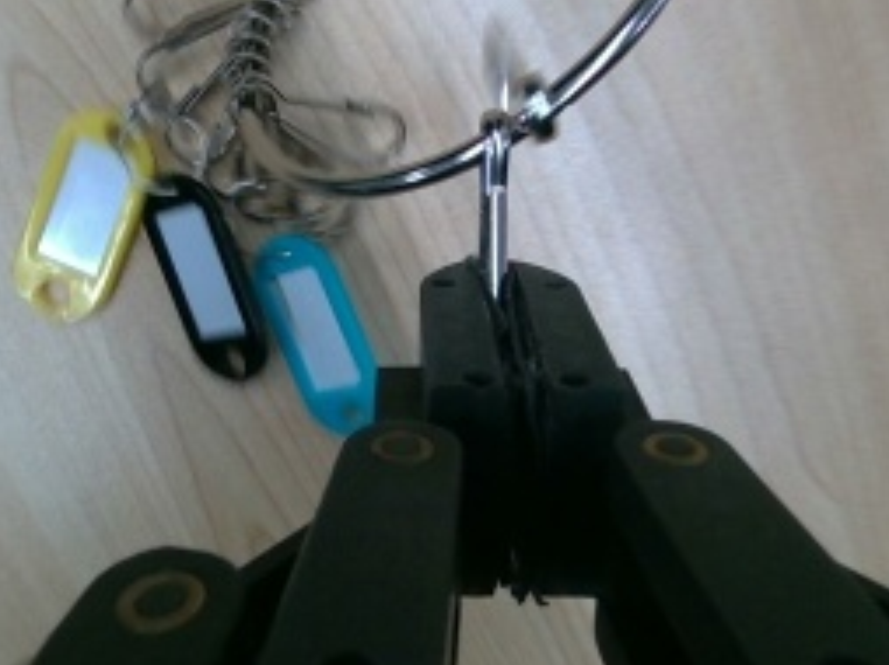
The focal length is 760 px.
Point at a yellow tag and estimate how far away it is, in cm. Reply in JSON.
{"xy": [99, 166], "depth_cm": 16.1}
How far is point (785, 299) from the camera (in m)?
0.176
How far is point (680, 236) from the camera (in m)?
0.173
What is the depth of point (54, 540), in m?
0.177
